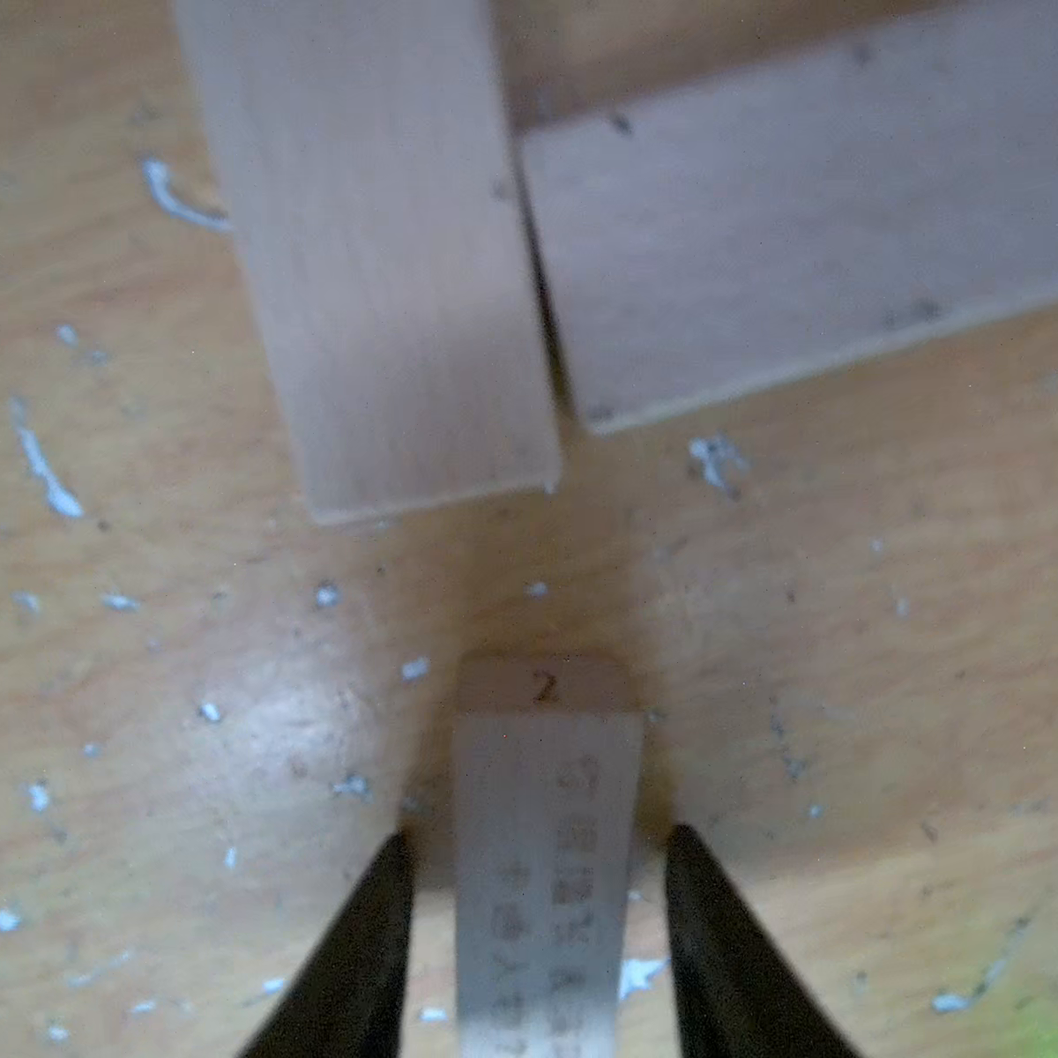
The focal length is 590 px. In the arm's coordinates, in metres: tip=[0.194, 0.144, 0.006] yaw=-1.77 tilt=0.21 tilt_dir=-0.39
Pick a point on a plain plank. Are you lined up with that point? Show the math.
Plain plank: pixel (824, 207)
Where the gripper would land: (524, 863)
Error right in the image ≈ 0.029 m
Error up in the image ≈ 0.088 m
Image right, in the arm's axes = (cos(yaw), sin(yaw)) = (cos(-1.77), sin(-1.77)) = (-0.198, -0.980)
Image up, in the arm's axes = (-sin(yaw), cos(yaw)) = (0.980, -0.198)
Move = error right × image right + error up × image up = 0.029 × (-0.198, -0.980) + 0.088 × (0.980, -0.198) = (0.080, -0.046) m
Target = tip + move = (0.194, 0.144) + (0.080, -0.046) = (0.274, 0.098) m
Distance to move = √(0.080² + (-0.046)²) = 0.092 m
Lined up (within 0.02 m)? 0.092 ≥ 0.02, so no
